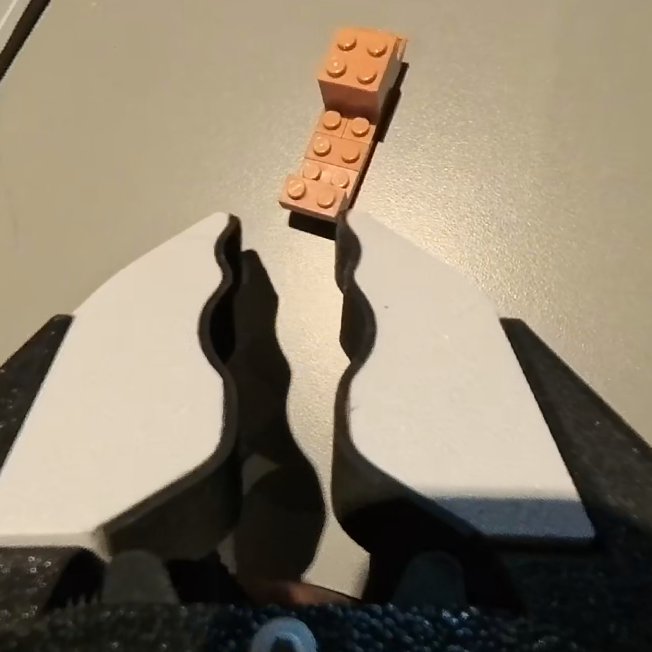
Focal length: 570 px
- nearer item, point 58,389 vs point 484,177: point 58,389
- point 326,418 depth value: 0.145 m
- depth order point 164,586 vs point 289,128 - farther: point 289,128
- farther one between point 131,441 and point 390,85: point 390,85
